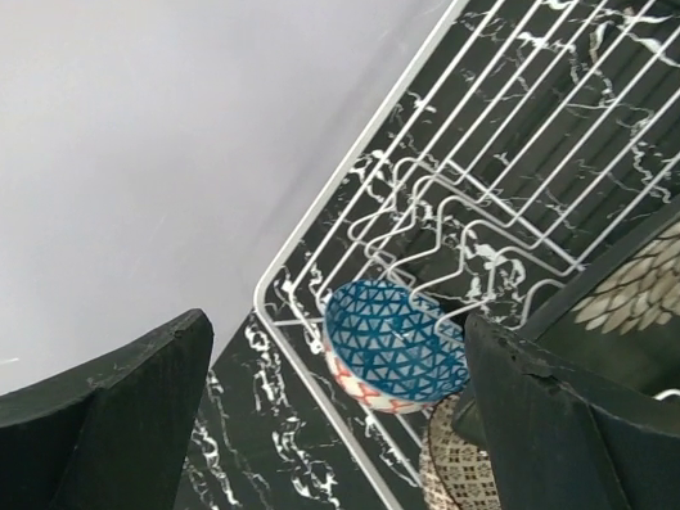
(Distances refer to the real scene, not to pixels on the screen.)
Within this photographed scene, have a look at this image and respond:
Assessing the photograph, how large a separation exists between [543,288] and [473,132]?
0.152m

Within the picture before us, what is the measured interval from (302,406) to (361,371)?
6.16 inches

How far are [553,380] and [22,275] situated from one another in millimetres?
412

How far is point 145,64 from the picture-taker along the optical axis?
0.338 meters

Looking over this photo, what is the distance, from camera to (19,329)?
1.380 ft

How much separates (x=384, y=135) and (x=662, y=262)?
0.330 meters

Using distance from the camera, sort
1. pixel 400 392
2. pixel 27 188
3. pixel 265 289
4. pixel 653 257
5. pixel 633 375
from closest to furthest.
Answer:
pixel 653 257
pixel 633 375
pixel 27 188
pixel 400 392
pixel 265 289

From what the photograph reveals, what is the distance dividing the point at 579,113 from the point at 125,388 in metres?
0.403

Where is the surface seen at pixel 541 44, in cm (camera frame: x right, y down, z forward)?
(17.0, -17.8, 42.0)

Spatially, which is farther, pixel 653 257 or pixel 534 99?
pixel 534 99

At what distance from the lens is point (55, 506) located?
0.229 ft

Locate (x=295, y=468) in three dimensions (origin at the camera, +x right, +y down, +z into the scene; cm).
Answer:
(-4.8, 22.6, 52.7)

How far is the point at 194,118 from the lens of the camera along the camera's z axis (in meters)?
0.386

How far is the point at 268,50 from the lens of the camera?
38.5 cm

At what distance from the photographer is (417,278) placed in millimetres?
466

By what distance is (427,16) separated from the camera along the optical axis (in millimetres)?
455

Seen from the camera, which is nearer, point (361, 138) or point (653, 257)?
point (653, 257)

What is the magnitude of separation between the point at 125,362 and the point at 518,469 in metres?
0.085

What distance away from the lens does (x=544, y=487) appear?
0.307ft

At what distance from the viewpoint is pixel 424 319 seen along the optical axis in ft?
1.378

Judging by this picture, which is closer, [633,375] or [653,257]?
[653,257]

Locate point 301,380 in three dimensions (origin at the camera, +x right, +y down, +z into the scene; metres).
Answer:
(-0.041, 0.135, 0.538)

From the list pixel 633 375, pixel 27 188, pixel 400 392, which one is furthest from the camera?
pixel 400 392
